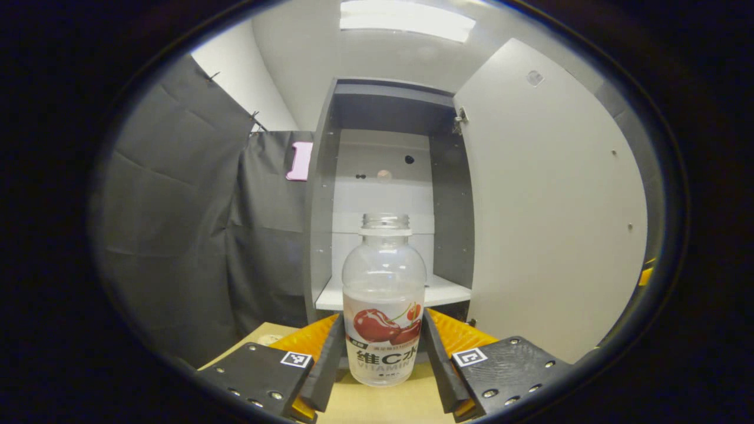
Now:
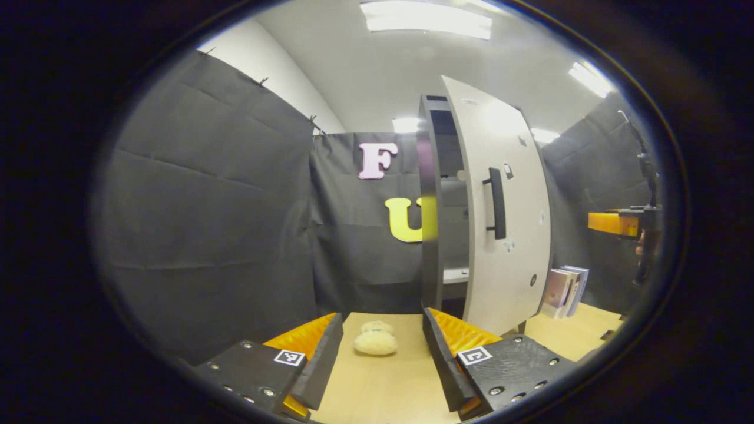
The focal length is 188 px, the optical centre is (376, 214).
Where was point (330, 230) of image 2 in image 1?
[246, 232]
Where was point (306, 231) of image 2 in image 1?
[223, 231]
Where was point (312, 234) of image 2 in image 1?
[230, 235]
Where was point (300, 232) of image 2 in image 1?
[216, 231]
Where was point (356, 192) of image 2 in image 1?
[279, 193]
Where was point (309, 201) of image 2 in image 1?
[231, 200]
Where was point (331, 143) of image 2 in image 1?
[266, 140]
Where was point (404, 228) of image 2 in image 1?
hidden
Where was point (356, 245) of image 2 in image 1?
[271, 250]
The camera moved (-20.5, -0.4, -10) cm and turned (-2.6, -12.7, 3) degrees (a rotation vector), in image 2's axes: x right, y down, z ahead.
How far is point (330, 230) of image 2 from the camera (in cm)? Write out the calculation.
Match in image 1: (246, 232)
Lens distortion: too large to triangulate
Depth by eye ≈ 101.9 cm
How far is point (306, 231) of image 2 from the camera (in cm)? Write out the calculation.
Match in image 1: (223, 231)
Lens distortion: too large to triangulate
Depth by eye ≈ 102.6 cm
